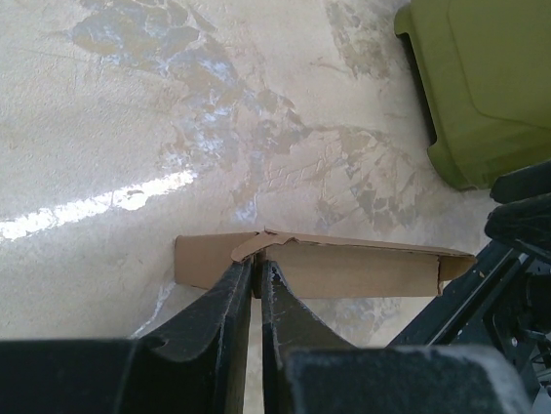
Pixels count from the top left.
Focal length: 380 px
Input: Identify the one closer to the camera: the surface at (x=413, y=78) or the surface at (x=10, y=7). Tell me briefly.
Output: Closer: the surface at (x=10, y=7)
Input: Identify the one closer to the camera: the surface at (x=422, y=170) or the surface at (x=118, y=227). Tell me briefly.
Output: Closer: the surface at (x=118, y=227)
Input: Identify the one closer to the camera: the surface at (x=255, y=275) or the surface at (x=385, y=62). Tell me briefly.
Output: Closer: the surface at (x=255, y=275)
